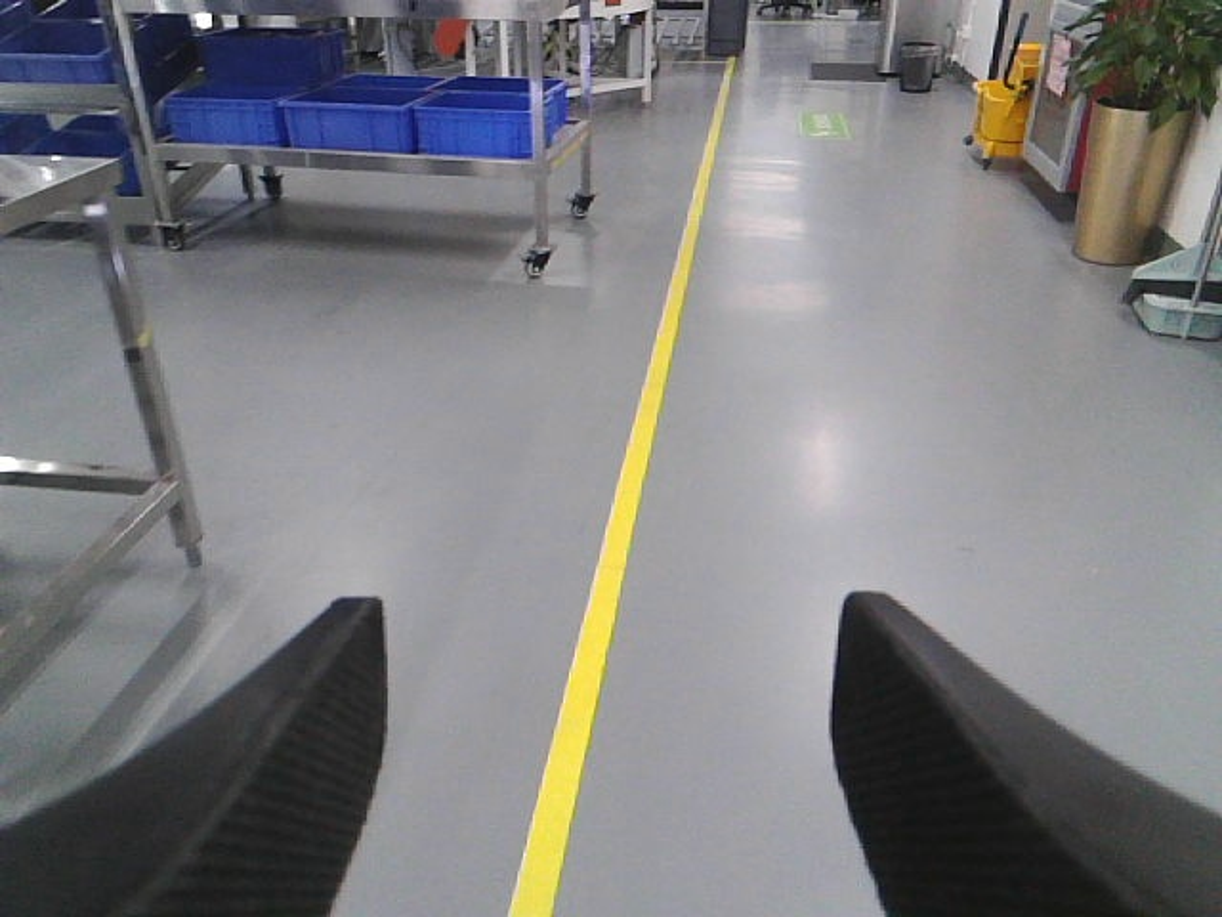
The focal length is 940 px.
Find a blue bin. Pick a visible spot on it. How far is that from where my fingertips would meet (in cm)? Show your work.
Where the fingertips would meet: at (609, 663), depth: about 12.0 cm
Blue bin: at (337, 115), depth: about 325.6 cm
Ahead = object depth - fingertip depth = 325.6 - 12.0 = 313.6 cm
Right of the fingertips: about -93.1 cm
Down from the fingertips: about -110.1 cm
Straight-line distance = sqrt(ahead^2 + right^2 + down^2) = sqrt(313.6^2 + (-93.1)^2 + (-110.1)^2) = 345.2 cm
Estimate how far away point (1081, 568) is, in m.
1.868
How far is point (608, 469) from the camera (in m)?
2.181
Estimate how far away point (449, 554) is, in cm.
189.3
